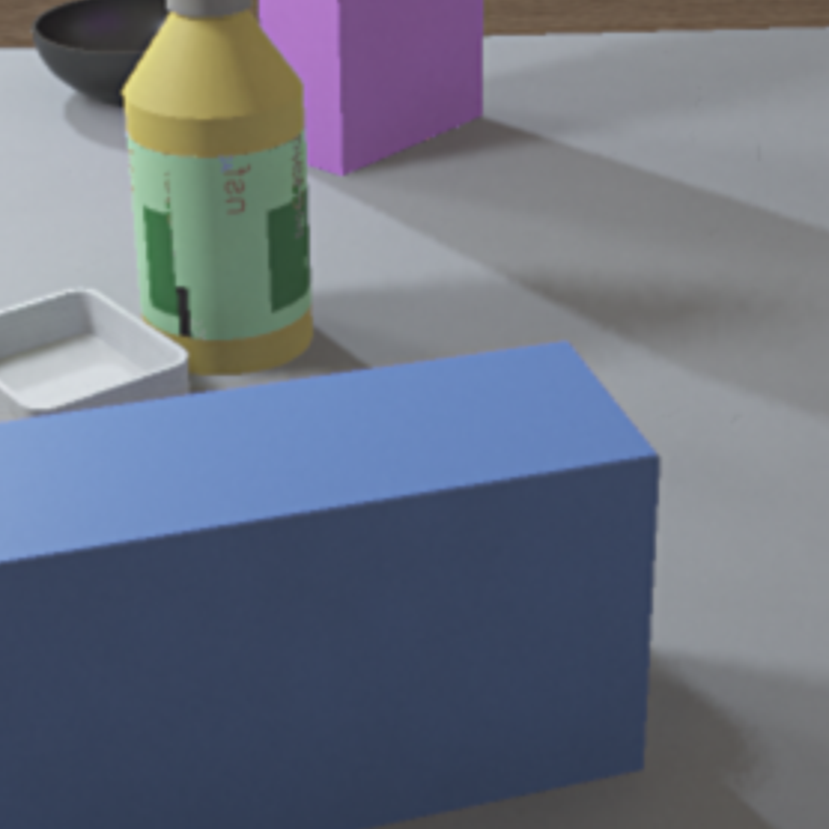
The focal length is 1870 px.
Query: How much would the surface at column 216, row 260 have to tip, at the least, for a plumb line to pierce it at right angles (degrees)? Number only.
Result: 90
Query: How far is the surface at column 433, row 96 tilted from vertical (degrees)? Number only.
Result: 0
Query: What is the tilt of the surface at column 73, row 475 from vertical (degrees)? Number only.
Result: 90
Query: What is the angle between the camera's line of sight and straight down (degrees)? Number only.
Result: 61
